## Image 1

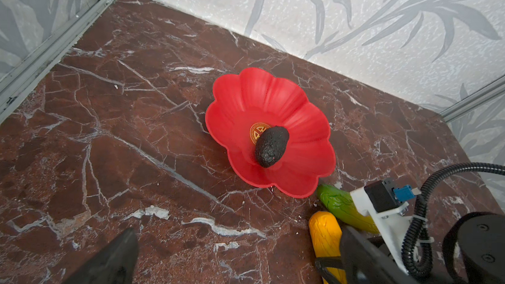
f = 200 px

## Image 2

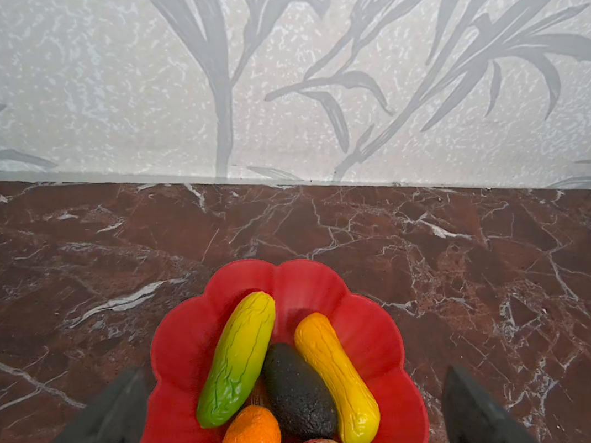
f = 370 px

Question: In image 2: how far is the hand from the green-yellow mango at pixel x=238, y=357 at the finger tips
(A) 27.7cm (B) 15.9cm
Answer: A

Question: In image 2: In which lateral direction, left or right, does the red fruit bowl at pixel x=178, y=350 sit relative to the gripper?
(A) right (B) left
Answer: B

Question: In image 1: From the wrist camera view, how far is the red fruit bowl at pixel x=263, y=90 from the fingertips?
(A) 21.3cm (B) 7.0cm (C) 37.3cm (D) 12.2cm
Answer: C

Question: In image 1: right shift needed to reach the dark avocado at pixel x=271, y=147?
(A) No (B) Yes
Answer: B

